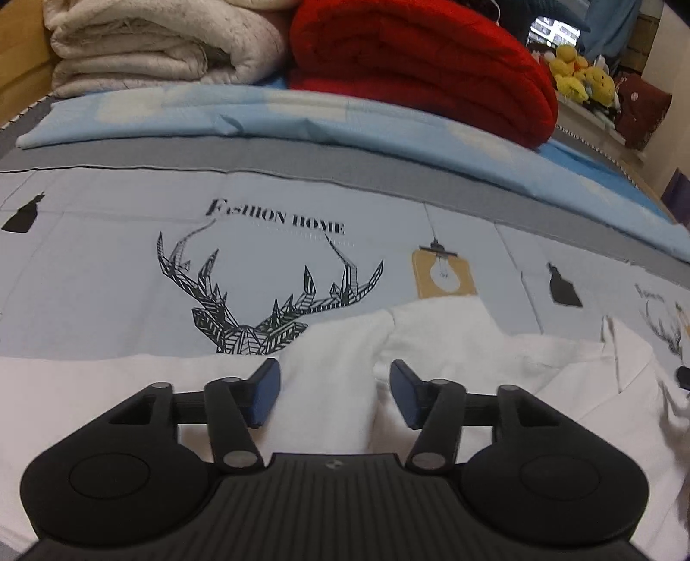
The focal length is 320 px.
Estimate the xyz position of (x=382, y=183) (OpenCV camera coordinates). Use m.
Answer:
(0.051, -0.119, 0.346)

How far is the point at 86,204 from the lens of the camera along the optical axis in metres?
0.247

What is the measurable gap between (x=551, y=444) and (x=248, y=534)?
67mm

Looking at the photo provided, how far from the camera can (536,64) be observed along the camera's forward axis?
1.343 feet

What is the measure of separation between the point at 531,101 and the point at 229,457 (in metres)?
0.683

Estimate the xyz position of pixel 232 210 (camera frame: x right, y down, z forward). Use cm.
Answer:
(-9.4, -7.0, 27.2)

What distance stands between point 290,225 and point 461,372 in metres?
0.182

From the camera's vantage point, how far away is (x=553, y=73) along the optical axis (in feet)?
2.837

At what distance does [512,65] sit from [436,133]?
22.2 cm

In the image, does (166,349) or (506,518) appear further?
(166,349)

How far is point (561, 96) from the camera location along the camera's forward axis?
823 millimetres

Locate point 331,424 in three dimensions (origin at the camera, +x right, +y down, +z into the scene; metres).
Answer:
(-0.002, 0.063, 0.140)

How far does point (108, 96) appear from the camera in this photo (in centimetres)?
37.7

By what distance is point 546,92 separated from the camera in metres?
0.442

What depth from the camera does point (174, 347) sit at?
18.3 cm

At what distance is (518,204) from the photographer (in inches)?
15.63

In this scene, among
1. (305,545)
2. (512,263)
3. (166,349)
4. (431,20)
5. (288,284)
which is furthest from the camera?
(431,20)

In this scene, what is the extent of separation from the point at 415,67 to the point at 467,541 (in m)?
0.603

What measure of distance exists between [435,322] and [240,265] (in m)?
0.146

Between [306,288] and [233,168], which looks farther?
[233,168]

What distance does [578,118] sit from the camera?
0.864m

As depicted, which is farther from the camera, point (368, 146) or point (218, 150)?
point (368, 146)

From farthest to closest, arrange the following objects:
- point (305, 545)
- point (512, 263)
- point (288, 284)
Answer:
1. point (512, 263)
2. point (288, 284)
3. point (305, 545)
